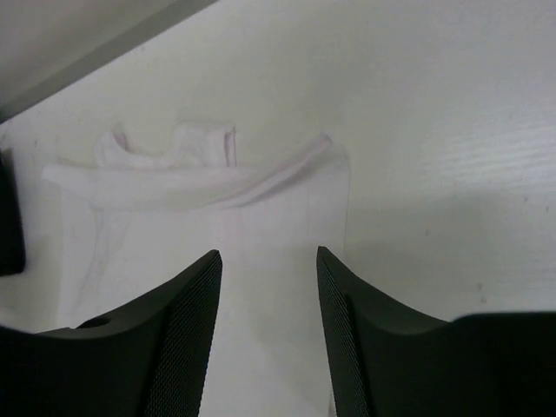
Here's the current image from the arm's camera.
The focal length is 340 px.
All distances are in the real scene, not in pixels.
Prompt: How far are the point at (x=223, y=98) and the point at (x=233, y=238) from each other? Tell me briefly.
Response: That's roughly 113 mm.

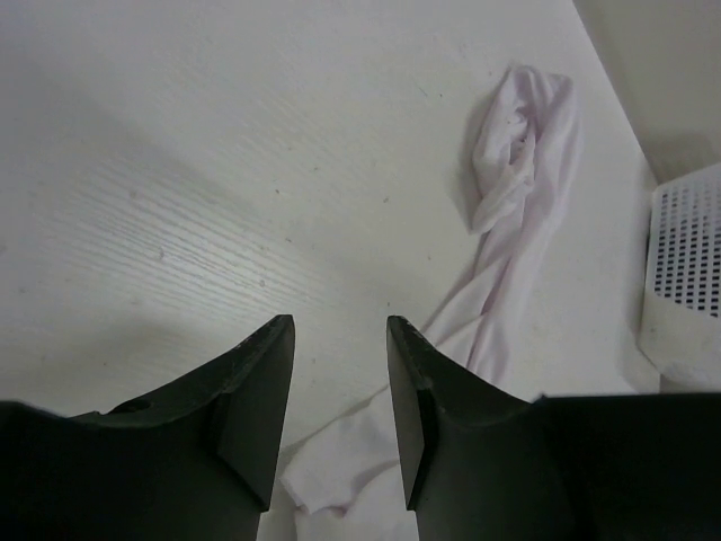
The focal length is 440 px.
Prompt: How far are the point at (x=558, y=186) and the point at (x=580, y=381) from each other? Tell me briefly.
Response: That's roughly 242 mm.

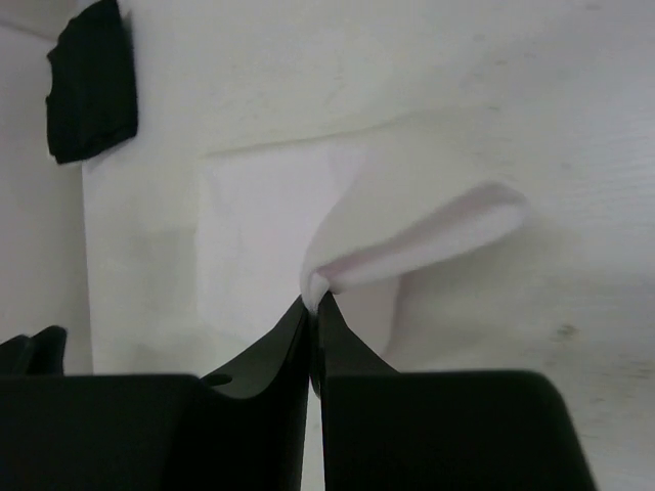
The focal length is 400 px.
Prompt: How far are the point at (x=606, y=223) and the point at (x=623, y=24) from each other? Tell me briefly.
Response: That's roughly 87 mm.

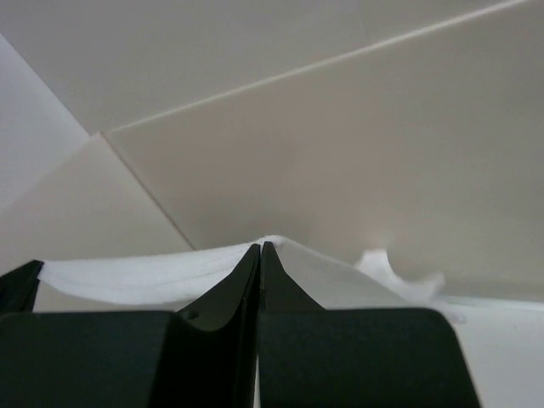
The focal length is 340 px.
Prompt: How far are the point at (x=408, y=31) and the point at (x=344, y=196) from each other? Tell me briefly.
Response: That's roughly 294 mm.

